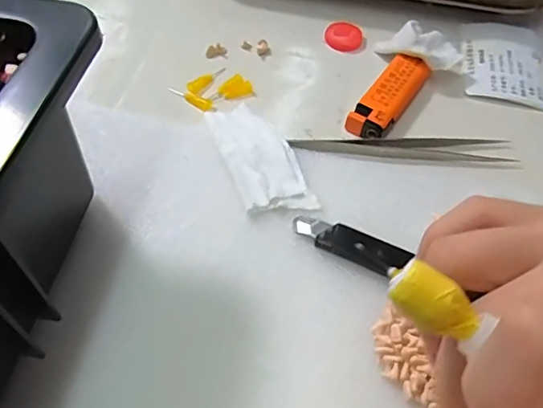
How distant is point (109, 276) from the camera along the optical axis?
22.5cm

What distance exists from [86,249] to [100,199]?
0.093 ft

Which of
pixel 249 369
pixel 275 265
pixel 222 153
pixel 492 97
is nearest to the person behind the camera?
pixel 249 369

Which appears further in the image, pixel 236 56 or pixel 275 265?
pixel 236 56

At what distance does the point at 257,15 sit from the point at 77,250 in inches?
8.25

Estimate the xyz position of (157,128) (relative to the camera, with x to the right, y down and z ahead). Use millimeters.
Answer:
(-64, -43, 278)

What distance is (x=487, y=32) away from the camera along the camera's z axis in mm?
341

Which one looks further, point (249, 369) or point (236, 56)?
point (236, 56)

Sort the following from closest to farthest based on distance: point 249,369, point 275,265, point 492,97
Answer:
point 249,369, point 275,265, point 492,97

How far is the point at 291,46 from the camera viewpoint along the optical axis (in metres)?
0.33

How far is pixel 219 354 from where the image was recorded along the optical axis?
213 millimetres

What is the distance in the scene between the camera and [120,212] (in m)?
0.24

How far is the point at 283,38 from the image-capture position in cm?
33.3

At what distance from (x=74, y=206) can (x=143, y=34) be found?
0.16 meters

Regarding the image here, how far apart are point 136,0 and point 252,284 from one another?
0.797ft

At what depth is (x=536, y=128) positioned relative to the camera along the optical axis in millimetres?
297

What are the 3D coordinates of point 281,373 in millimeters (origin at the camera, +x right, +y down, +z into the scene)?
(4, 73, 211)

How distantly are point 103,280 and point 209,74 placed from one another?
0.490ft

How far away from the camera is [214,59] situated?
31.7 cm

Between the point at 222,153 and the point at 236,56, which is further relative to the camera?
the point at 236,56

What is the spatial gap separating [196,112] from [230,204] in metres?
0.07

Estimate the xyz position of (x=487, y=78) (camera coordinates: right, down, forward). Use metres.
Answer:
(0.139, -0.081, 0.316)

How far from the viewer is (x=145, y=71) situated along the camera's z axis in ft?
1.02
